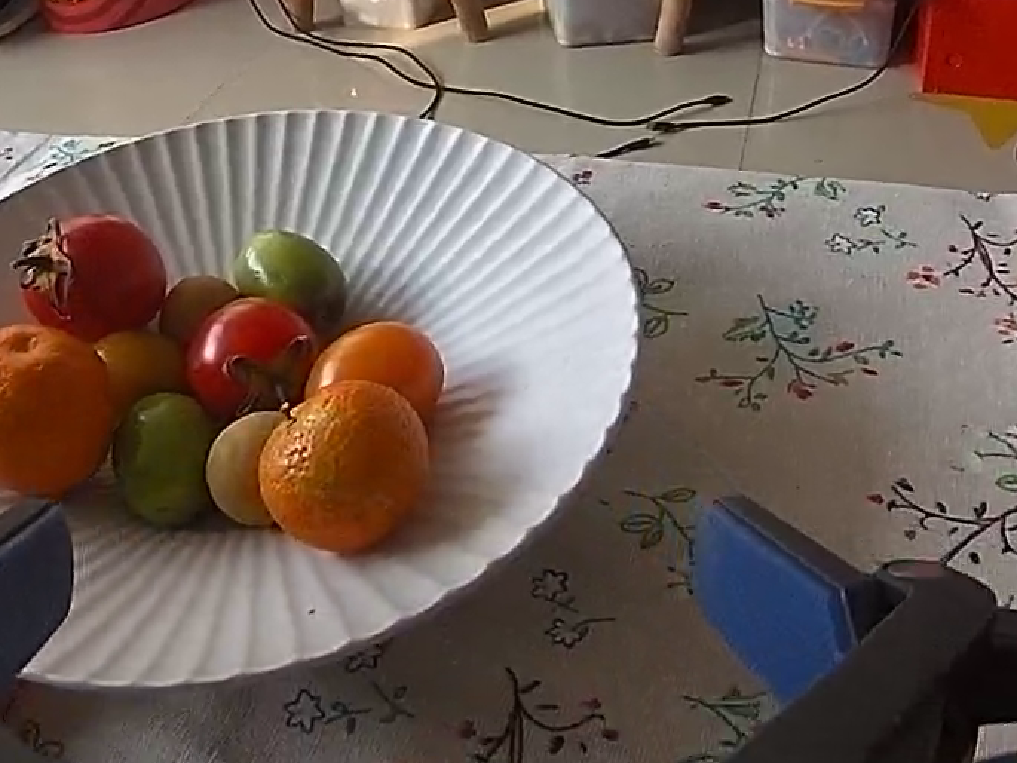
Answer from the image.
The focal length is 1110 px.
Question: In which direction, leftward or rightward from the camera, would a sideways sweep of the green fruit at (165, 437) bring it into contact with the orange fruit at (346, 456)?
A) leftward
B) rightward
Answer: B

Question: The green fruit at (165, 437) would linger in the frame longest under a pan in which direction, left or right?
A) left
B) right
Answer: A

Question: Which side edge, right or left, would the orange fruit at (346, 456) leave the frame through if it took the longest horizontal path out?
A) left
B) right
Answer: B

